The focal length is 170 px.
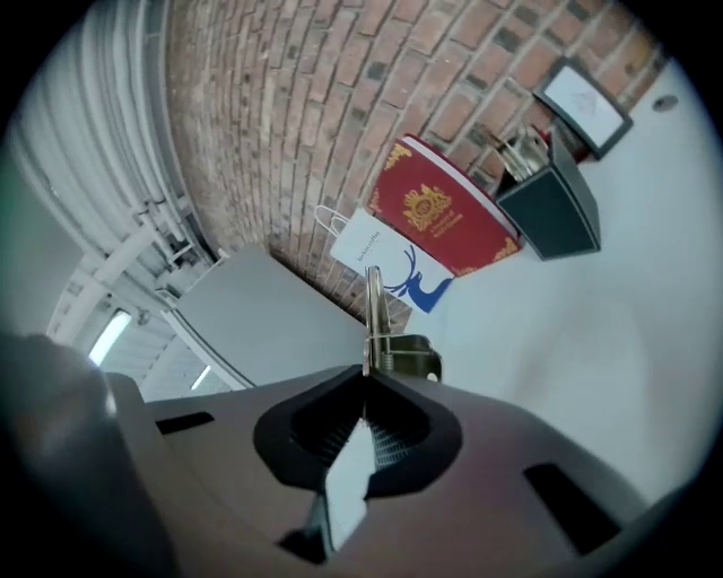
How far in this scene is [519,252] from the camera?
0.22 m

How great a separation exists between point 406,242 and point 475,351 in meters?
0.26

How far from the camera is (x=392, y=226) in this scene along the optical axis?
37.0cm

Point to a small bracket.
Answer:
(409, 360)

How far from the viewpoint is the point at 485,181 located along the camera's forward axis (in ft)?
0.86

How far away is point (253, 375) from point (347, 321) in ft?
1.48

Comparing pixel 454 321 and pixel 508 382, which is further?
pixel 454 321

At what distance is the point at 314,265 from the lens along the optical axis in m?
0.77

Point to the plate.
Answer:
(372, 308)

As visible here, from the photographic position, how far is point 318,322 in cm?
72.3

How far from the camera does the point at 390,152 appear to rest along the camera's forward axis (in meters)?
0.23

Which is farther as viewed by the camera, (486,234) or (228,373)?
(228,373)

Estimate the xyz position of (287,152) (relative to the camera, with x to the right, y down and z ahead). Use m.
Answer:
(-0.224, -0.397, 0.403)

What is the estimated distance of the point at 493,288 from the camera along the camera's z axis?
0.24 meters

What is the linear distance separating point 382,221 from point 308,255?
46.5 centimetres

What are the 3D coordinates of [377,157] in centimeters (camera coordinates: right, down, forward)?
(3.3, -29.1, 32.7)

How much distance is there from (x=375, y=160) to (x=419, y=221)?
18.1 cm

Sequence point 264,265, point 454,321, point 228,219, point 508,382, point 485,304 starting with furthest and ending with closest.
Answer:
point 228,219 → point 264,265 → point 454,321 → point 485,304 → point 508,382

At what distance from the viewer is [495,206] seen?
222 mm
